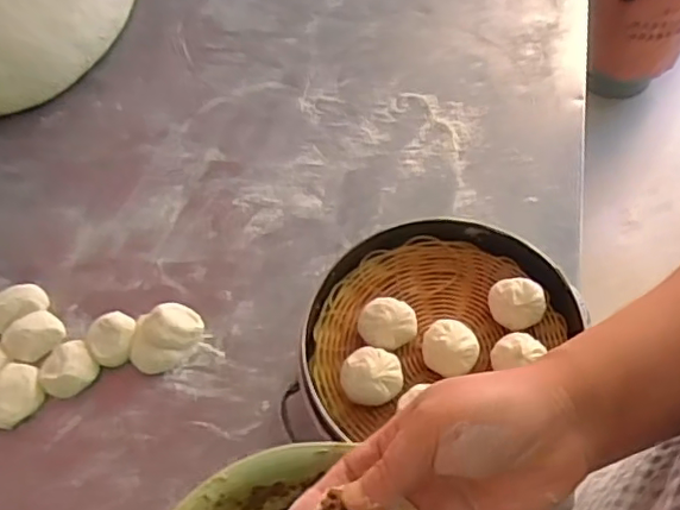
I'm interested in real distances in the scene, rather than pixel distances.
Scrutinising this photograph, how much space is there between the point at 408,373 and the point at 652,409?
18.5cm

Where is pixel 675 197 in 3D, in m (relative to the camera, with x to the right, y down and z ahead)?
(0.806, -0.138, 1.528)

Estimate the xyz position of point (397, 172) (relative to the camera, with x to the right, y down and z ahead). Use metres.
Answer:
(0.053, -0.074, 0.613)

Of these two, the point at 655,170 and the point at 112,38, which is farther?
the point at 655,170

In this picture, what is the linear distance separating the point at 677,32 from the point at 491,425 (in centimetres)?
143.9

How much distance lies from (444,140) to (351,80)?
0.120m

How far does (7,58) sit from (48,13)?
5.8 cm

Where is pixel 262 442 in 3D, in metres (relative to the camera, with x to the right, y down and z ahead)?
(-0.053, 0.132, 0.494)

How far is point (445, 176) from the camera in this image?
607mm

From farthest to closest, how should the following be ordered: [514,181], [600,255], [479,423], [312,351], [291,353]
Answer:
[600,255] → [514,181] → [291,353] → [312,351] → [479,423]

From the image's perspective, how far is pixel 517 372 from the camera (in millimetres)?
310

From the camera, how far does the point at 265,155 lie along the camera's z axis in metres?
0.631

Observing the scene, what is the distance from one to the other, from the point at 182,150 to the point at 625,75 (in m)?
1.217

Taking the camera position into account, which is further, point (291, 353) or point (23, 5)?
point (23, 5)

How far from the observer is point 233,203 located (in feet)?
1.981

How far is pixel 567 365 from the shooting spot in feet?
1.002

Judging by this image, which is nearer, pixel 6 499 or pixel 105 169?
pixel 6 499

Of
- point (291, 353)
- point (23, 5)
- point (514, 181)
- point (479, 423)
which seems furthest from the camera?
point (23, 5)

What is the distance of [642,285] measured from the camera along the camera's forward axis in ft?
4.631

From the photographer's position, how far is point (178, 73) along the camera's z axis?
0.696 metres

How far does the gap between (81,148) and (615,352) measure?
1.714 ft

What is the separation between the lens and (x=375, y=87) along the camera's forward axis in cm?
66.9

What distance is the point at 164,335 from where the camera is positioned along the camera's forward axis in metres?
0.521
